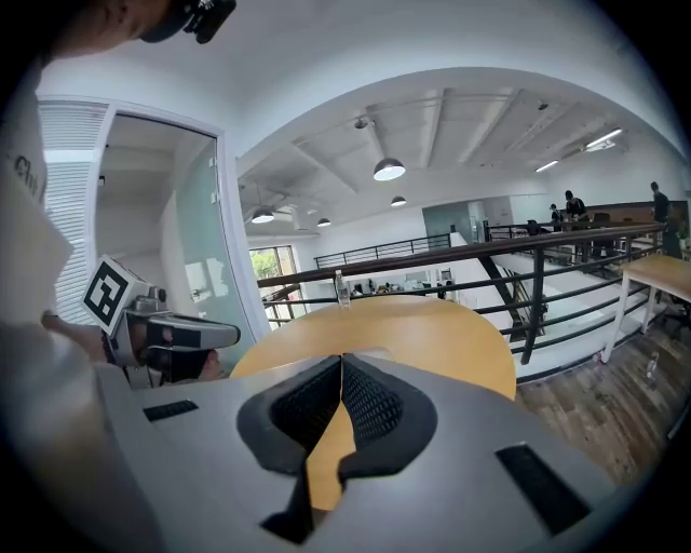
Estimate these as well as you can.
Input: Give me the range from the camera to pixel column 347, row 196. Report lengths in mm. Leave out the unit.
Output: 6150
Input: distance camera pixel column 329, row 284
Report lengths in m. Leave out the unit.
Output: 6.888
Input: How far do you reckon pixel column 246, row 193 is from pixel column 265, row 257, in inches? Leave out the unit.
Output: 98.6
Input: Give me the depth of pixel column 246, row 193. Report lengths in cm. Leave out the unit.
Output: 376.1
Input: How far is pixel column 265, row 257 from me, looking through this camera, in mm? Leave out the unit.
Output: 5686
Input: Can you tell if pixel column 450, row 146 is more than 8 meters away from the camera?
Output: No
